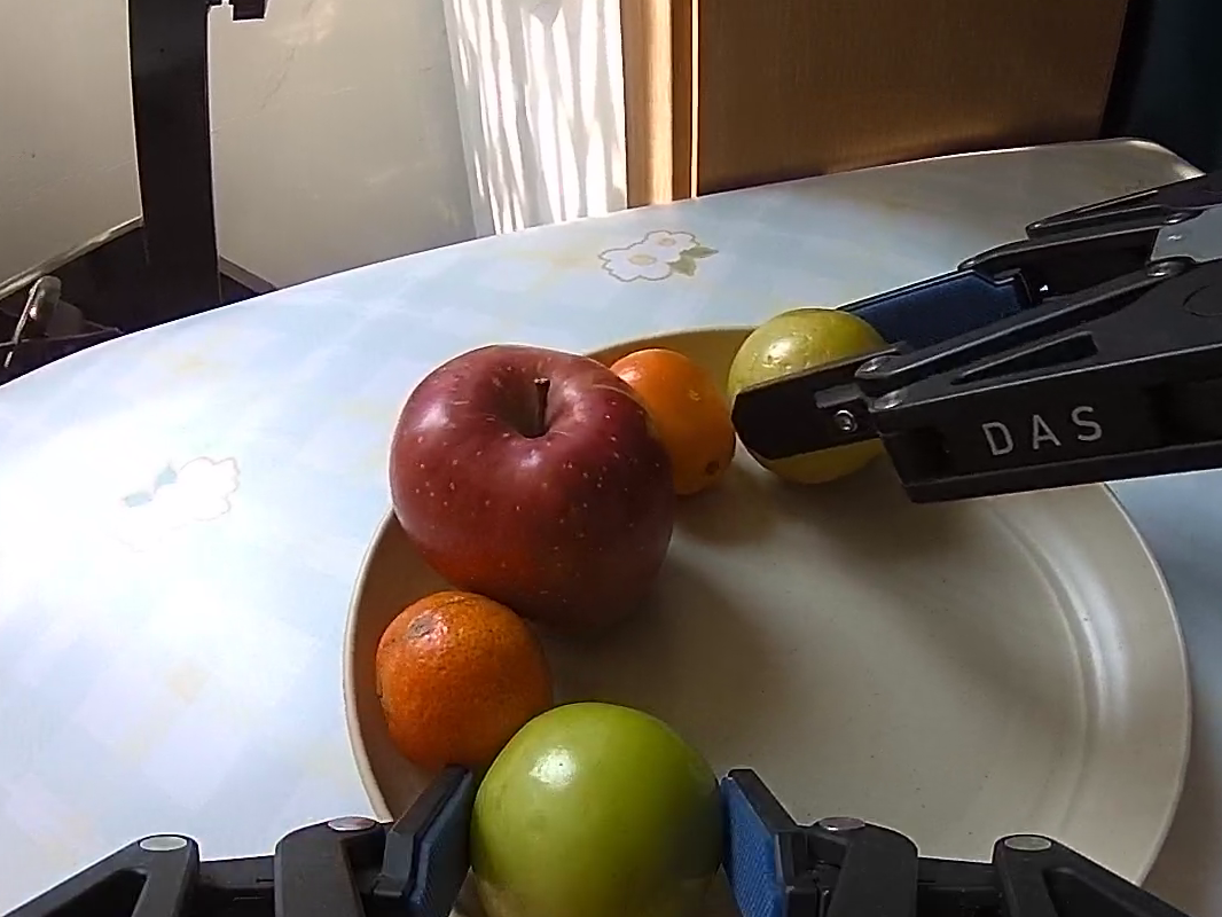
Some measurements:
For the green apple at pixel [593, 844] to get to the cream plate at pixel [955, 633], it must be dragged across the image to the right.
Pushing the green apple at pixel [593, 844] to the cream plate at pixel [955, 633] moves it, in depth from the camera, farther
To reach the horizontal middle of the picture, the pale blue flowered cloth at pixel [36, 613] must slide right.
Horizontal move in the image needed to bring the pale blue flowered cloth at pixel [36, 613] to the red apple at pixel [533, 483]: right.
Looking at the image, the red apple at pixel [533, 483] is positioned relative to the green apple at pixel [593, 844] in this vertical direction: up.
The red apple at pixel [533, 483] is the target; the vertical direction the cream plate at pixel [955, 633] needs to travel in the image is up.
